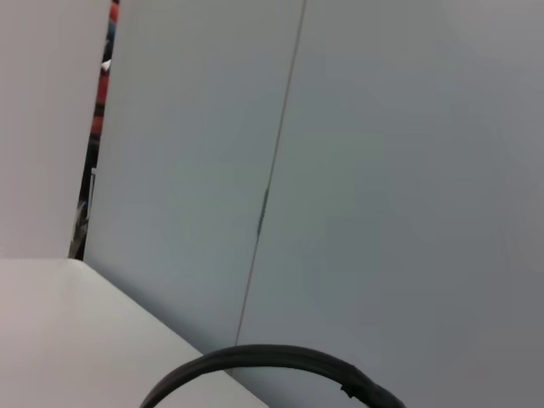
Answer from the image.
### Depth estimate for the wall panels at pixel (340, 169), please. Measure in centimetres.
Approx. 48.6 centimetres.

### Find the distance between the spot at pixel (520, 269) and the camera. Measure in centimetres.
Approx. 36.9 centimetres.

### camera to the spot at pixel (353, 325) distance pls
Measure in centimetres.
Approx. 47.1 centimetres.

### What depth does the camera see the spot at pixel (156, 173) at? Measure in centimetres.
Approx. 70.4 centimetres.

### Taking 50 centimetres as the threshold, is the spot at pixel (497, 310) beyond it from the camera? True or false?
False.

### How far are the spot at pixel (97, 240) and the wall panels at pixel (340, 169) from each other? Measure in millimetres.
Approx. 485 millimetres.

